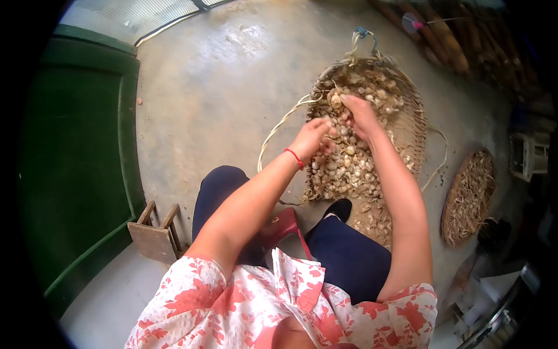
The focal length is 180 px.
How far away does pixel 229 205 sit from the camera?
29.7cm

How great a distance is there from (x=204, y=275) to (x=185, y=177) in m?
0.52

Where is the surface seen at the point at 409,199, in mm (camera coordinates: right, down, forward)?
(226, 50, 276)

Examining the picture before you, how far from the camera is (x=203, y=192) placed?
14.23 inches

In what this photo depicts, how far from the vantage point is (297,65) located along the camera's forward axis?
507mm

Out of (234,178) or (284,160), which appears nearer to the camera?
(284,160)

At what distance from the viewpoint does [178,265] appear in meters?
0.19

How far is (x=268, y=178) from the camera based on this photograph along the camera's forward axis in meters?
0.33

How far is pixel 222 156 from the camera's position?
59.8 centimetres

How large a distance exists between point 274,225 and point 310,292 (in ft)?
0.93

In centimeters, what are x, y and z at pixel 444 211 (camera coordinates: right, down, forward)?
(72.4, 17.7, 57.7)

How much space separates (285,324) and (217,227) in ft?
0.60

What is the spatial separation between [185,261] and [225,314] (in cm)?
9.0

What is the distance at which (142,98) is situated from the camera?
519 millimetres

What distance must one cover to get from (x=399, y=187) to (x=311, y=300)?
0.26 meters

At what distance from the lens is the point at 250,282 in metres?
0.22

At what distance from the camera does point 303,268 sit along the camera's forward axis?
25.7 cm

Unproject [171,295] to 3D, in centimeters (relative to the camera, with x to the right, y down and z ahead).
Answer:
(-13.2, 13.8, 13.3)

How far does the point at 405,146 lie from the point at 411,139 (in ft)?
0.12
